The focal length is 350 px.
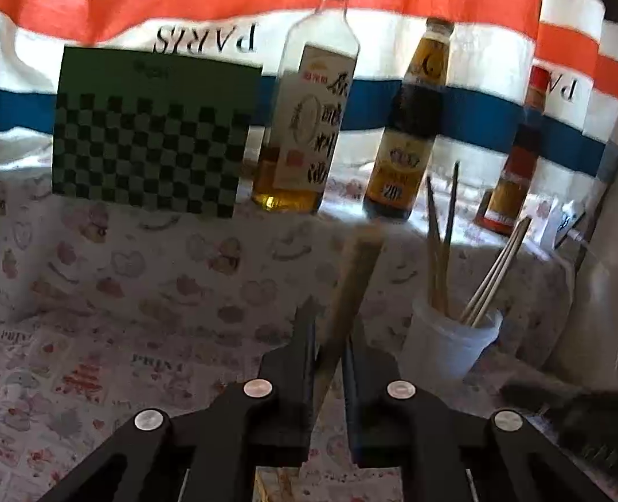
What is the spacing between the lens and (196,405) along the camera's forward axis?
0.275 meters

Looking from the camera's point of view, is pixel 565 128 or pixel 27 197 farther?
pixel 565 128

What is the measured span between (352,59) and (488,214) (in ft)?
0.954

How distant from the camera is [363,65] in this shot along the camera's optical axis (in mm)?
336

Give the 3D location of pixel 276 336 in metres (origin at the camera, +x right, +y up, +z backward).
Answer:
(-0.037, -0.095, -0.386)

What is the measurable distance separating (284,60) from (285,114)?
53 millimetres

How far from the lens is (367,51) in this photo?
328mm

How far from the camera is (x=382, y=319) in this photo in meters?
0.408

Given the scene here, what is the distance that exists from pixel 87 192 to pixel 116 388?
6.77 inches

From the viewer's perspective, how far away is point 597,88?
0.356m

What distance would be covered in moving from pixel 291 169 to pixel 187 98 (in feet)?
0.394

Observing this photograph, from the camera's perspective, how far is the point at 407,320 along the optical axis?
416 millimetres

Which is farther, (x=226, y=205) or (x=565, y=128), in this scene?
(x=565, y=128)

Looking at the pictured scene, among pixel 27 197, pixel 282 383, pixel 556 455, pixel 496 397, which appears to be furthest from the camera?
pixel 496 397

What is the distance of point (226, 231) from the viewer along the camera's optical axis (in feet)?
1.046

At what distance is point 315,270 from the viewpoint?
1.177ft

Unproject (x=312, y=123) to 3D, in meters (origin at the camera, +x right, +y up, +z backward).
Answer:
(0.002, 0.117, -0.309)

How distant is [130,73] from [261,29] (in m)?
0.159

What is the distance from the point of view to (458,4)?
0.996 feet

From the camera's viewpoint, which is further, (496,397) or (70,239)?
(496,397)

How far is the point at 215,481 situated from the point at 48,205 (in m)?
0.333

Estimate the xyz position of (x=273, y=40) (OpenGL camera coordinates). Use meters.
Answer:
(-0.039, 0.218, -0.318)

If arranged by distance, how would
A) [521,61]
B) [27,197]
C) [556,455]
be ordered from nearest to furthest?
1. [556,455]
2. [27,197]
3. [521,61]
